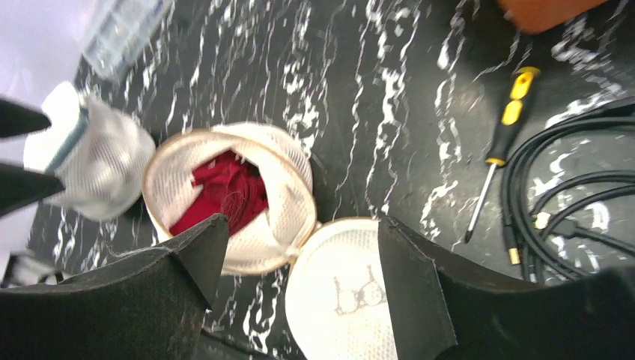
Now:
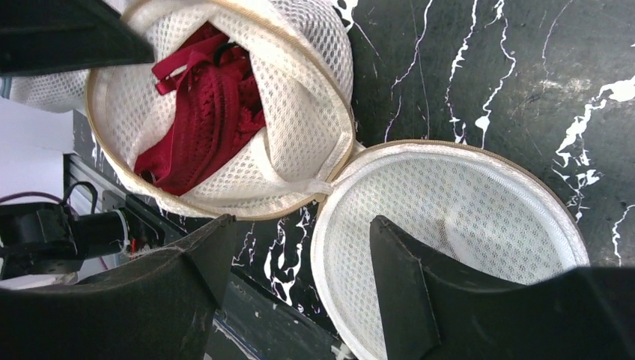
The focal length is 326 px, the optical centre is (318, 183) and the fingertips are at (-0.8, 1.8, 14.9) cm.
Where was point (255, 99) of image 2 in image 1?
[263, 192]
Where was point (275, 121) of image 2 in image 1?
[274, 205]
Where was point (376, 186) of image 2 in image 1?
[329, 249]
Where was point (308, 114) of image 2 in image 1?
[290, 203]
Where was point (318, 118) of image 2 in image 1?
[295, 206]
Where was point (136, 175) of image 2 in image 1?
[169, 232]
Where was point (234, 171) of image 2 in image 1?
[243, 236]
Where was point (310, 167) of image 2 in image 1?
[289, 236]
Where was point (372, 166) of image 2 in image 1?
[327, 235]
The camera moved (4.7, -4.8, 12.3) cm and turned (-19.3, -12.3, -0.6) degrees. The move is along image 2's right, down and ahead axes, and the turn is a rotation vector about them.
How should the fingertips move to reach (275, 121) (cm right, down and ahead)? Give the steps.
Match in image 1: (274, 205)
Lens distortion: small
Corrected for the turn = (274, 205) rotated by (19.3, 12.3, 0.6) degrees = (345, 93)
Disparity in x = 345 - 275 = 70 px
Pixels from centre = 345 - 318 = 27 px
Depth = (focal length * move right - pixels from centre * move ahead) / disparity = (326 * 4.7 - 27 * 12.3) / 70 = (1532.2 - 332.1) / 70 = 1200.1 / 70 = 17.1 cm
Right of the camera = (x - centre x) * depth / focal length = (275 - 318) * 17.1 / 326 = -2.3 cm
Down from the camera = (y - centre y) * depth / focal length = (121 - 183) * 17.1 / 326 = -3.3 cm
From the fingertips = (right, down, depth) - fingertips = (-2.3, -3.3, 17.1) - (-0.8, 1.8, 14.9) = (-1.5, -5.1, 2.2) cm
Between the fingers? no
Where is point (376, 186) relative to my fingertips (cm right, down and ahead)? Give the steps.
Match in image 1: (329, 249)
Lens distortion: small
Corrected for the turn = (329, 249) rotated by (19.3, 12.3, 0.6) degrees = (401, 138)
Disparity in y = 138 - 186 = -48 px
Pixels from centre = 138 - 183 = -45 px
Depth = (focal length * move down - pixels from centre * move ahead) / disparity = (326 * (-4.8) - (-45) * 12.3) / (-48) = (-1564.8 - (-553.5)) / (-48) = -1011.3 / (-48) = 21.1 cm
Right of the camera = (x - centre x) * depth / focal length = (376 - 318) * 21.1 / 326 = 3.8 cm
Down from the camera = (y - centre y) * depth / focal length = (186 - 183) * 21.1 / 326 = 0.2 cm
From the fingertips = (right, down, depth) - fingertips = (3.8, 0.2, 21.1) - (-0.8, 1.8, 14.9) = (4.6, -1.6, 6.2) cm
Between the fingers? no
